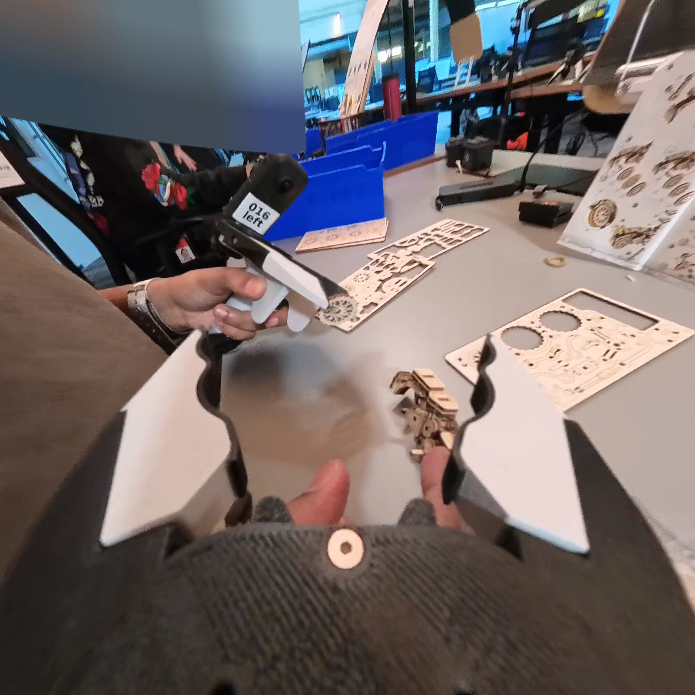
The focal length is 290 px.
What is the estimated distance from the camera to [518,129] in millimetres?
2198

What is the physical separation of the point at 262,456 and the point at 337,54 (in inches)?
262.92

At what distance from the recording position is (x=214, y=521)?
0.220 ft

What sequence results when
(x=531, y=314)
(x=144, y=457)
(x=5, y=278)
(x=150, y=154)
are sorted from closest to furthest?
(x=144, y=457), (x=5, y=278), (x=531, y=314), (x=150, y=154)

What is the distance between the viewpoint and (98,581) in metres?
0.049

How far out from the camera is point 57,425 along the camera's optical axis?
16.8 cm

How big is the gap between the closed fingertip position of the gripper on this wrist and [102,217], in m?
1.077

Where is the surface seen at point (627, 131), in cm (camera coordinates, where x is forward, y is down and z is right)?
(28.3, -21.0, 27.2)

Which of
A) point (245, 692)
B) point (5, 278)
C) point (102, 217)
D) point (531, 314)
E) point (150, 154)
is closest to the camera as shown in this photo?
point (245, 692)

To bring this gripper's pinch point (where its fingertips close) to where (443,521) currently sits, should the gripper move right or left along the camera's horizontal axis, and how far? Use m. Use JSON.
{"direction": "right", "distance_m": 0.051}

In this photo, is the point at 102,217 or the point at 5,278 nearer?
the point at 5,278

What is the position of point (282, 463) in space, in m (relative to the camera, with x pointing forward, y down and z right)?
(0.220, 0.088, -0.049)

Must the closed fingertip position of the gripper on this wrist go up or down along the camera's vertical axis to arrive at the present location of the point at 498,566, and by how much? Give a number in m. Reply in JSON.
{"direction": "down", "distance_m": 0.050}

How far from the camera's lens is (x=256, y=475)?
0.217 m

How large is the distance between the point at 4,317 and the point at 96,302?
0.070 m

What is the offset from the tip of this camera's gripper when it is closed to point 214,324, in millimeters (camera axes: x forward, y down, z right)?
(142, -8, -135)

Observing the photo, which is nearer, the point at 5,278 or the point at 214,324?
the point at 5,278

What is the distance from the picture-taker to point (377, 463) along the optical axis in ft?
0.670

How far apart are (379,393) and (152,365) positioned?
0.199 metres

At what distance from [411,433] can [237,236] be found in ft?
0.677

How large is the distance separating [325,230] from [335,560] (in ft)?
1.971

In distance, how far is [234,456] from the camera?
7.1 centimetres

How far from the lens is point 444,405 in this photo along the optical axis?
0.185m

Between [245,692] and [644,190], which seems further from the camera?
[644,190]

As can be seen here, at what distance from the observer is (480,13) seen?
14.813 feet

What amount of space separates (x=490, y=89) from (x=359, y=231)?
241.6 cm

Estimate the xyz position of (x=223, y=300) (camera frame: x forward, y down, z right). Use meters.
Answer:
(0.286, -0.046, -0.122)
